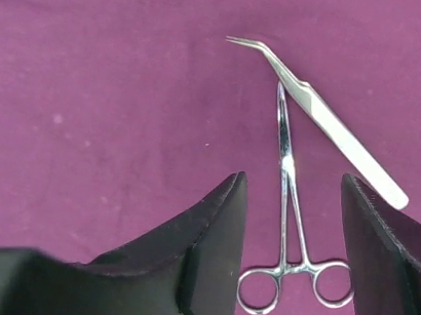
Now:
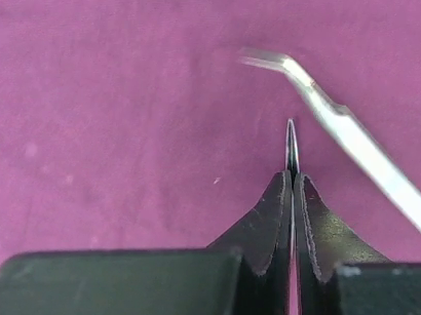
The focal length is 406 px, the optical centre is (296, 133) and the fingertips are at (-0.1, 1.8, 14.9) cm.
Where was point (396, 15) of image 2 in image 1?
[343, 11]
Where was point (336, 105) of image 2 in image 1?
[300, 79]
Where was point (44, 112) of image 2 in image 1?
[72, 87]
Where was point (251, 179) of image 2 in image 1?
[235, 142]
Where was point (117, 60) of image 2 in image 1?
[132, 44]
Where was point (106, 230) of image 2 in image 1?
[114, 189]
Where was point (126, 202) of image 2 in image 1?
[133, 164]
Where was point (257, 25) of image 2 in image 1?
[239, 18]
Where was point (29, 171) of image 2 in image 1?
[55, 137]
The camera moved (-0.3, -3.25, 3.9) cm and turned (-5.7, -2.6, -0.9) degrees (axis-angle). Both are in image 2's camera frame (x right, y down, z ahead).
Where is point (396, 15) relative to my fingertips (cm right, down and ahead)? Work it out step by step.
Match in image 1: (343, 11)
Lens distortion: small
Without the rotation = (343, 11) rotated by (5.7, 2.6, 0.9) degrees = (366, -35)
Shift in y = -35 − 15 = -50 px
Pixels from centre = -35 − 133 = -168 px
Depth = (focal length × move down − pixels from centre × move ahead) / shift = (406 × (-3.25) − (-168) × 3.9) / (-50) = (-1319.5 − (-655.2)) / (-50) = -664.3 / (-50) = 13.3 cm
Right of the camera = (x − centre x) × depth / focal length = (396 − 296) × 13.3 / 406 = 3.3 cm
Down from the camera = (y − centre y) × depth / focal length = (15 − 133) × 13.3 / 406 = -3.9 cm
From the fingertips = (right, down, depth) − fingertips = (3.3, -3.9, 13.3) − (-0.1, 1.8, 14.9) = (3.4, -5.7, -1.6) cm
Between the fingers? no
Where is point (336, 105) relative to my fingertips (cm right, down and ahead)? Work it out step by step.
Match in image 1: (300, 79)
Lens distortion: small
Without the rotation = (300, 79) rotated by (5.7, 2.6, 0.9) degrees = (320, 37)
Shift in y = 37 − 105 = -68 px
Pixels from centre = 37 − 133 = -96 px
Depth = (focal length × move down − pixels from centre × move ahead) / shift = (406 × (-3.25) − (-96) × 3.9) / (-68) = (-1319.5 − (-374.4)) / (-68) = -945.1 / (-68) = 13.9 cm
Right of the camera = (x − centre x) × depth / focal length = (336 − 296) × 13.9 / 406 = 1.4 cm
Down from the camera = (y − centre y) × depth / focal length = (105 − 133) × 13.9 / 406 = -1.0 cm
From the fingertips = (right, down, depth) − fingertips = (1.4, -1.0, 13.9) − (-0.1, 1.8, 14.9) = (1.5, -2.8, -1.0) cm
Between the fingers? no
